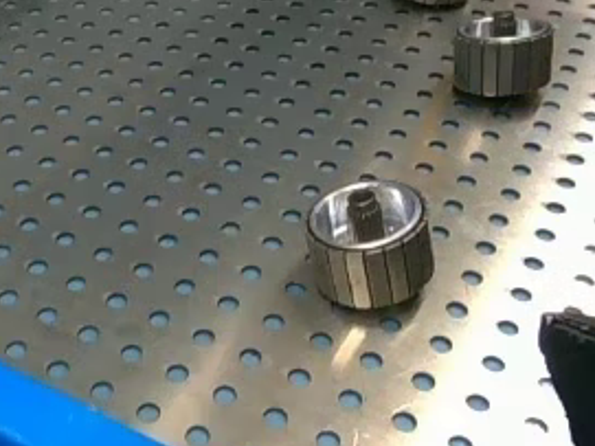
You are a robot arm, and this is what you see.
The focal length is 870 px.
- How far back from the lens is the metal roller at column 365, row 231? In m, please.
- 0.253 m
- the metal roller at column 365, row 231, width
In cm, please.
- 3.4 cm
